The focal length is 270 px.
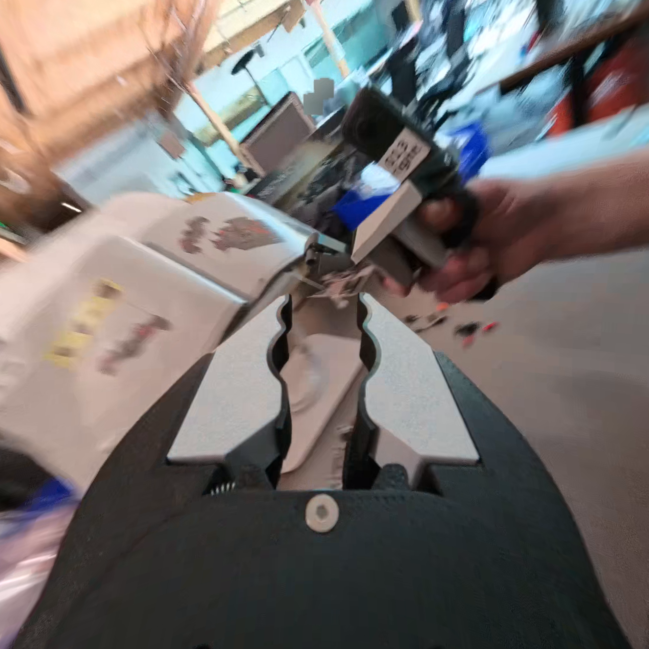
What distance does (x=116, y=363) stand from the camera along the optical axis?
287mm

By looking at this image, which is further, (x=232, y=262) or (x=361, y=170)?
(x=361, y=170)

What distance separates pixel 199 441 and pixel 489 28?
17.979 ft

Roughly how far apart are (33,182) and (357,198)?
7249mm

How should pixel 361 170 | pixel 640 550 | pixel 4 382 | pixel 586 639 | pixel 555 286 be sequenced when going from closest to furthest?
pixel 586 639 < pixel 640 550 < pixel 4 382 < pixel 555 286 < pixel 361 170

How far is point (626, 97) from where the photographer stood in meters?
1.429

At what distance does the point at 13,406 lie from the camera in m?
0.267

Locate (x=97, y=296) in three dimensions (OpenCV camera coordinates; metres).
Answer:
(-0.252, -0.031, 0.303)

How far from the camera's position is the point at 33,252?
420 millimetres

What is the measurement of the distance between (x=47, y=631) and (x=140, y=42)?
6.929 metres

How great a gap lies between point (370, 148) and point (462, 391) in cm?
24.9

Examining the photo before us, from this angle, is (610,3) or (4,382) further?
(610,3)

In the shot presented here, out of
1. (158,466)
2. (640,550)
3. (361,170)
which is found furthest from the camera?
(361,170)

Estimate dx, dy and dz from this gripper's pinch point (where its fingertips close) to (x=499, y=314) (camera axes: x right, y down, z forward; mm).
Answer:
(225, 3, 199)

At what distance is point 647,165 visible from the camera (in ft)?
0.669

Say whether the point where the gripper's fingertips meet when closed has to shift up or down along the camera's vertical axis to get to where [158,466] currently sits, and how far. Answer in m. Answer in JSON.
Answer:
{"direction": "down", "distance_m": 0.047}

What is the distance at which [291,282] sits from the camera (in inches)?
14.45

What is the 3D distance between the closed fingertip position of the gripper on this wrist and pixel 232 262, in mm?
238

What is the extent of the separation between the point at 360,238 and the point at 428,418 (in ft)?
0.386

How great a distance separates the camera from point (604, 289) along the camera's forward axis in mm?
298

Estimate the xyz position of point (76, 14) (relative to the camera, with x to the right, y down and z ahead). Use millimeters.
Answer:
(-2925, -3654, 3208)

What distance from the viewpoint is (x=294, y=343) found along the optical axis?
565 millimetres

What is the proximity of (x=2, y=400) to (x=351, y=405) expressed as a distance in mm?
374

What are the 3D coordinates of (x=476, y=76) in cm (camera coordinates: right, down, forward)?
(122.1, -198.5, 218.3)

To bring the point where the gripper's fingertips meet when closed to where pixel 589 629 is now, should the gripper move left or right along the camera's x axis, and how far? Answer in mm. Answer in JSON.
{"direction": "right", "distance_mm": 39}

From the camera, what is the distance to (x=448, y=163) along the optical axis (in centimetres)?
18.0

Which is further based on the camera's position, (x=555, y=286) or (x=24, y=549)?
(x=24, y=549)
